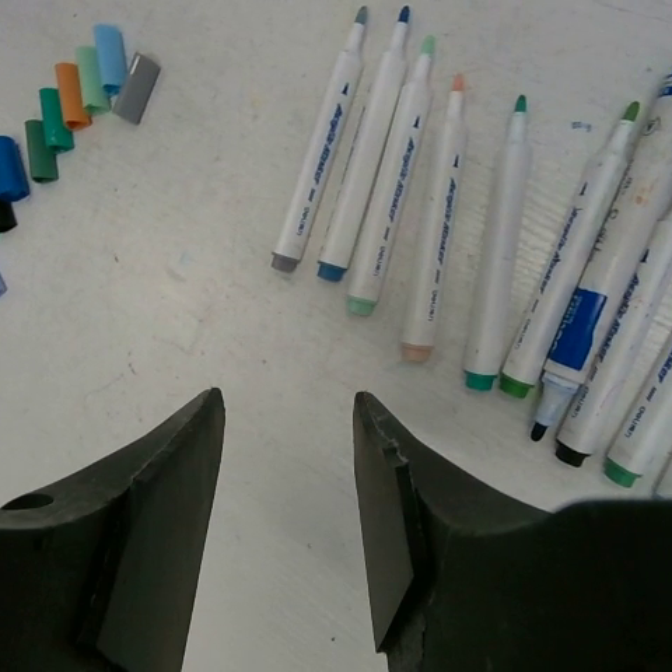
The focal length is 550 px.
(1) How far sideways must you move the gripper to be aligned with the white pen located at 347,69? Roughly is fine.
Solution: 2 centimeters right
(2) how far to the blue cap located at 332,273 from the fingertips
Roughly is fine.
Solution: about 10 centimeters
(3) What distance along the pointing axis separates the jaws from the white pen located at 347,69? Roughly is fine.
Solution: about 15 centimeters
